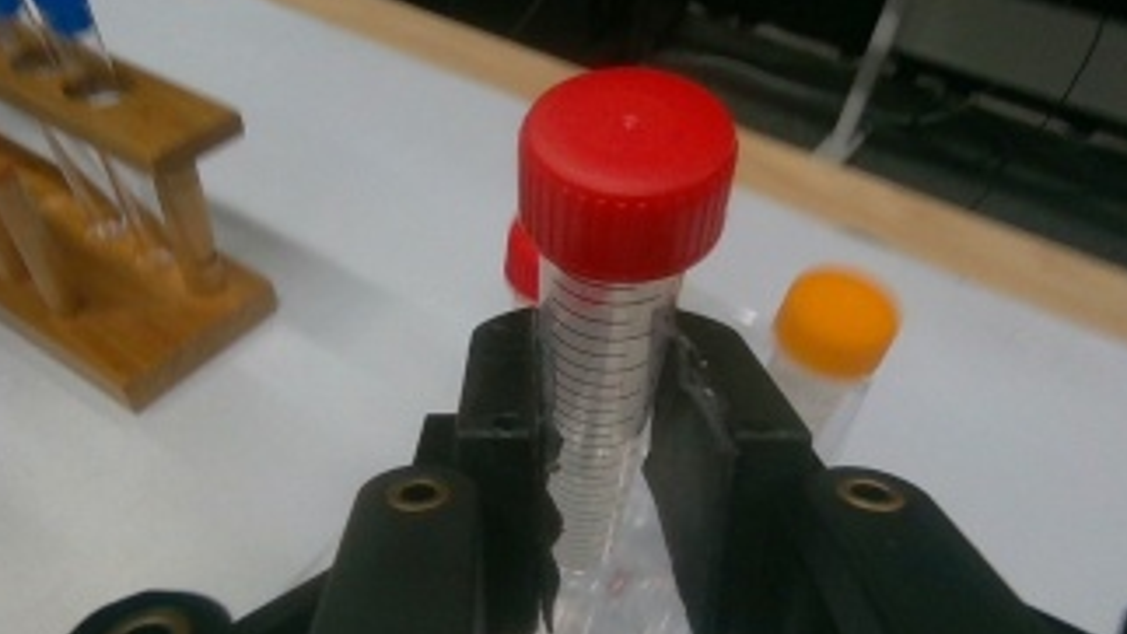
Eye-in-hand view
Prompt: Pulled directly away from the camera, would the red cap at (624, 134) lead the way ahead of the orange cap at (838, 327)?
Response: No.

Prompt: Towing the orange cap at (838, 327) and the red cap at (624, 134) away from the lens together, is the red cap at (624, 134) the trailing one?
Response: Yes.

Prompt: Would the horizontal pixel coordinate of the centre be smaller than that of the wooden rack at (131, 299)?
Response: No.

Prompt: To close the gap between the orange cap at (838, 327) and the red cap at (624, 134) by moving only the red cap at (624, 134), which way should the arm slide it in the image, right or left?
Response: Right.

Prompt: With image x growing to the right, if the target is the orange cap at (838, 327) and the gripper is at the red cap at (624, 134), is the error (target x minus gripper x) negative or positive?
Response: Positive.

